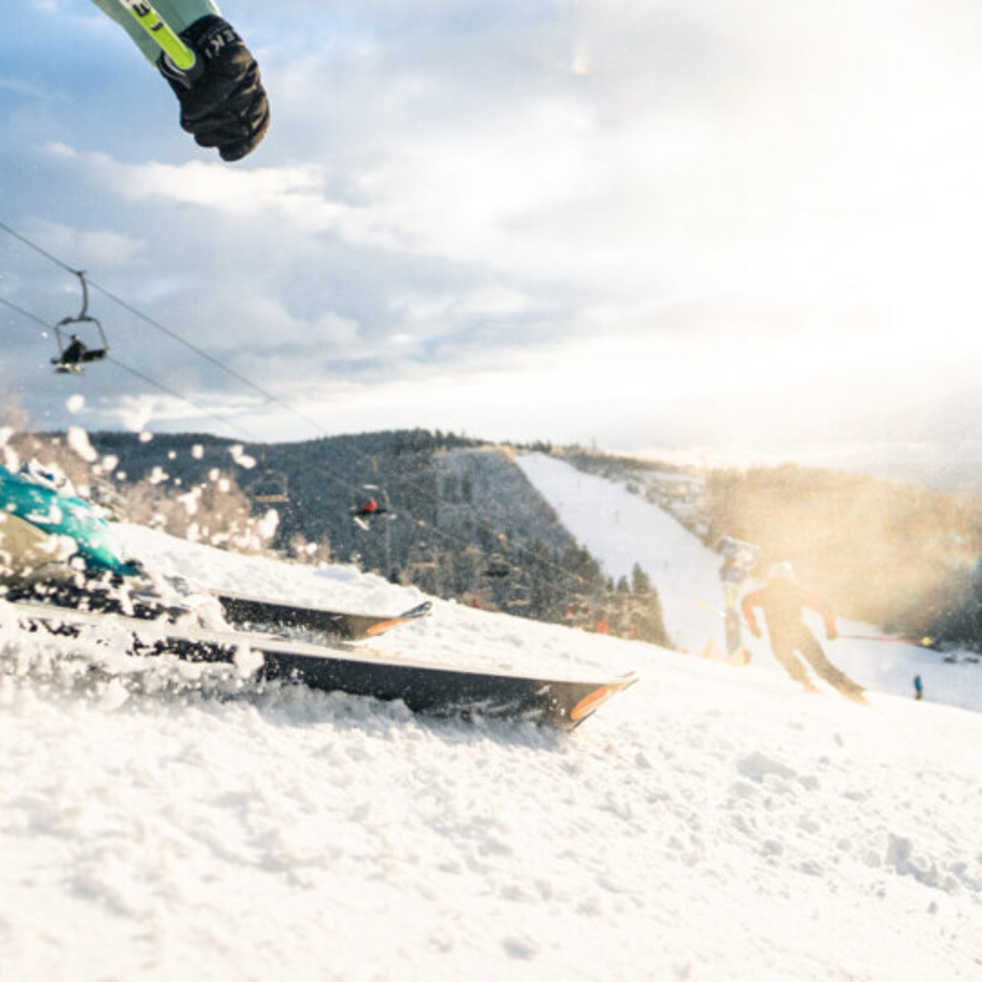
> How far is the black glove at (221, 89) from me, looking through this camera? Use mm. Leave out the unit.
875
